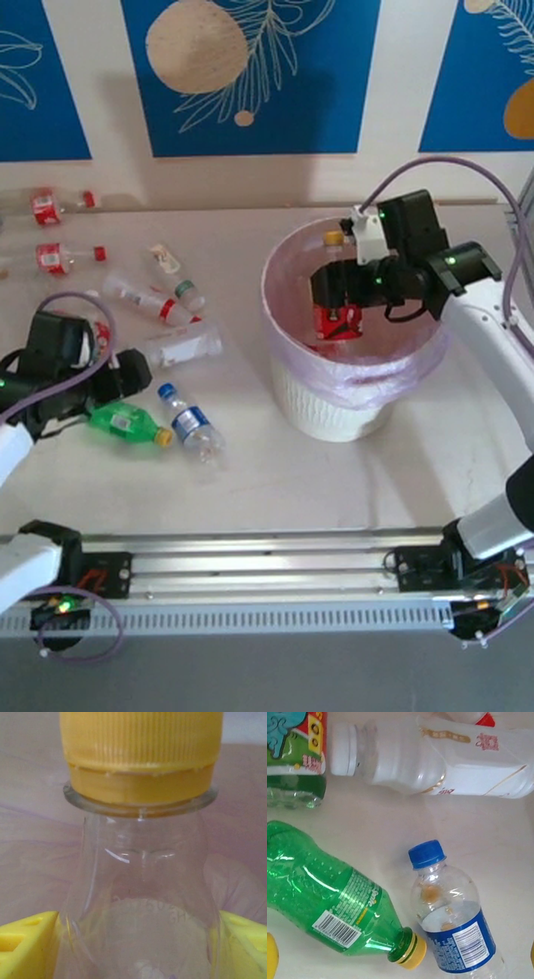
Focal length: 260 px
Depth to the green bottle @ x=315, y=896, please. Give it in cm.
17.3cm
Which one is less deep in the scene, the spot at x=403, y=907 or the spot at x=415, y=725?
the spot at x=415, y=725
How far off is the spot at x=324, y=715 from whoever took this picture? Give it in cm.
19.4cm
